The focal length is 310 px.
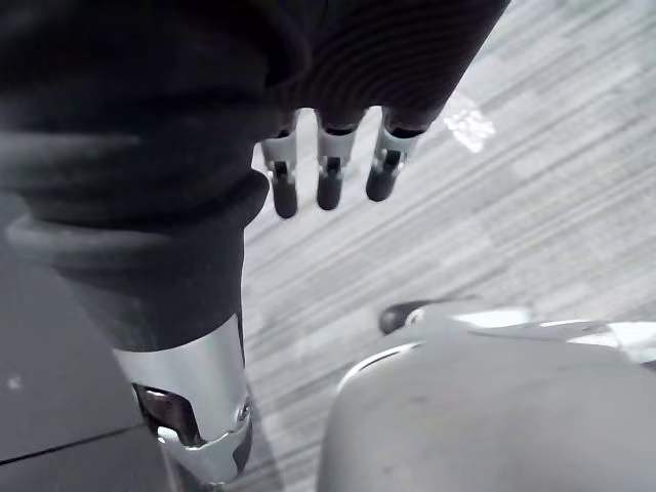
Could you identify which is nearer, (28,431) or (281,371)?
(28,431)

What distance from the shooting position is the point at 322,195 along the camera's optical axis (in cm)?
16.7

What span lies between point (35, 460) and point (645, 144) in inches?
35.86

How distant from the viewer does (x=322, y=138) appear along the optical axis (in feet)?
0.418

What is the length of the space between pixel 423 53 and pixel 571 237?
558 mm

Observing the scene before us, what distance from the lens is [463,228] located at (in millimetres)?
557

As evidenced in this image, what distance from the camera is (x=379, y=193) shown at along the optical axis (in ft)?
0.570

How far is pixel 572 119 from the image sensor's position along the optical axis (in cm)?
52.3

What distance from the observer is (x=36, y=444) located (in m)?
0.323

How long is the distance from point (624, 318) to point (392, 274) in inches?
13.44

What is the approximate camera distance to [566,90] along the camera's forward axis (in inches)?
21.06

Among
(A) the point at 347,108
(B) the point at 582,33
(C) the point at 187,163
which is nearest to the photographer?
(C) the point at 187,163

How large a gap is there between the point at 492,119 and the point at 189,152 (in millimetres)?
673

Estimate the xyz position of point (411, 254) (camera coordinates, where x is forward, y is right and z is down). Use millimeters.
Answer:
(583, 174, -5)

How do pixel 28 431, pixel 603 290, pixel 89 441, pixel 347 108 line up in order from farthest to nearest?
pixel 603 290, pixel 89 441, pixel 28 431, pixel 347 108

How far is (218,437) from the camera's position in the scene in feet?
0.271

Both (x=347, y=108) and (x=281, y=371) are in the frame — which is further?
(x=281, y=371)

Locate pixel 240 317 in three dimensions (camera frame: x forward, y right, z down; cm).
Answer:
(8.1, -2.1, 1.6)

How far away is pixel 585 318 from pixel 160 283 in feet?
1.952

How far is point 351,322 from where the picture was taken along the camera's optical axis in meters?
0.603

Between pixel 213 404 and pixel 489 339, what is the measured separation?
0.194 metres

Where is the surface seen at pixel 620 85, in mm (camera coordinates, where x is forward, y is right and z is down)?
(504, 502, -286)
